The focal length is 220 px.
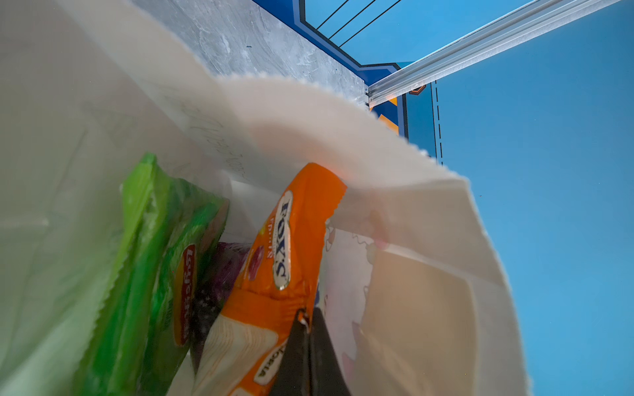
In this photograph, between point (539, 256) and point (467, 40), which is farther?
point (467, 40)

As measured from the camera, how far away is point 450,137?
525 mm

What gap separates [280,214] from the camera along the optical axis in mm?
98

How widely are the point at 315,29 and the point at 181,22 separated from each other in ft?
0.892

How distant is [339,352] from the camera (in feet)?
0.392

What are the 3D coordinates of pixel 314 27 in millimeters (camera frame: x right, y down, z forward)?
(11, -324, 461)

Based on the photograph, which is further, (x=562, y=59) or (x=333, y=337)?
(x=562, y=59)

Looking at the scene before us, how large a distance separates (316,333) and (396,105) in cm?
66.9

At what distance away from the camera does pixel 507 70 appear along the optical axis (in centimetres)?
45.4

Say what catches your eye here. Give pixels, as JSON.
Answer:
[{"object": "purple packet", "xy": [223, 271]}]

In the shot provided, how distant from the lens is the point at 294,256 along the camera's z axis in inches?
3.55

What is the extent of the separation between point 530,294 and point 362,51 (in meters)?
0.577

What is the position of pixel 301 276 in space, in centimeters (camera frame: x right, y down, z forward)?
(-0.3, 3.1, 8.9)

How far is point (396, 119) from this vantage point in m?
0.627

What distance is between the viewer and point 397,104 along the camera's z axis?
2.059 ft

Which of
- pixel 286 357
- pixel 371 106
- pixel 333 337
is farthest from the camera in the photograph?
pixel 371 106

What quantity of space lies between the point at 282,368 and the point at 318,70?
51.2 cm

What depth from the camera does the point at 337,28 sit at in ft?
1.519
